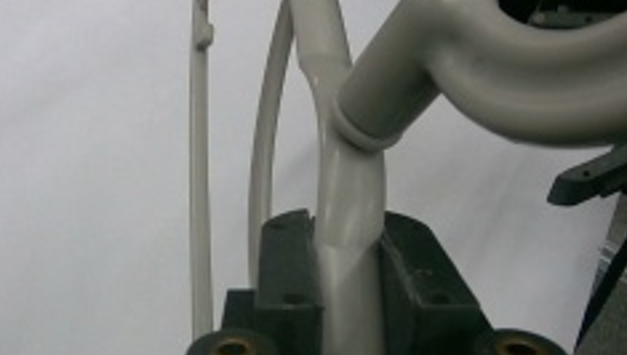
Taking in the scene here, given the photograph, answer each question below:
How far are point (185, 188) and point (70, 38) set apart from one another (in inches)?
6.48

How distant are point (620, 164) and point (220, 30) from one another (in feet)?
1.081

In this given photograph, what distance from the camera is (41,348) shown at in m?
0.276

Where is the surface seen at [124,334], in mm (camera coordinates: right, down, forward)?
(-98, 81, 291)

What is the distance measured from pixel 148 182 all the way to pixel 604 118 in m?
0.331

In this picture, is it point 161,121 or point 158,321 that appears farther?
point 161,121

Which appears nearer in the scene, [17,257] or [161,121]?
[17,257]

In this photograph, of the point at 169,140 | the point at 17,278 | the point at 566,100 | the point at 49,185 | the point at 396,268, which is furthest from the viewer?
the point at 169,140

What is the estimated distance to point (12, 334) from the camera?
276mm

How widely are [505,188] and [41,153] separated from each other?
12.60 inches

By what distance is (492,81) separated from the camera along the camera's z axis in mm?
70

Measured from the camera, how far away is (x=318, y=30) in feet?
0.394

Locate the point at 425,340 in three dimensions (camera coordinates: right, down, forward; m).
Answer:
(0.015, 0.021, 0.076)

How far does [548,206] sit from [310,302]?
1.277ft

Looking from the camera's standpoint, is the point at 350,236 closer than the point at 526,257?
Yes

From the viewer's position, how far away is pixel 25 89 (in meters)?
0.389

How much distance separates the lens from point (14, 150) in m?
0.352

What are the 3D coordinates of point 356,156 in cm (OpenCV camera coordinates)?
(0.8, -0.4, 10.6)

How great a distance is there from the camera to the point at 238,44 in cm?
47.4

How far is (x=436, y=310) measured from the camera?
7.5cm

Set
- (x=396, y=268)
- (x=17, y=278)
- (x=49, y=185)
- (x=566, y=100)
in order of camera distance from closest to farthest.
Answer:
1. (x=566, y=100)
2. (x=396, y=268)
3. (x=17, y=278)
4. (x=49, y=185)

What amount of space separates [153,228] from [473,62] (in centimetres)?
29.2

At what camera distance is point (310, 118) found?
1.428ft
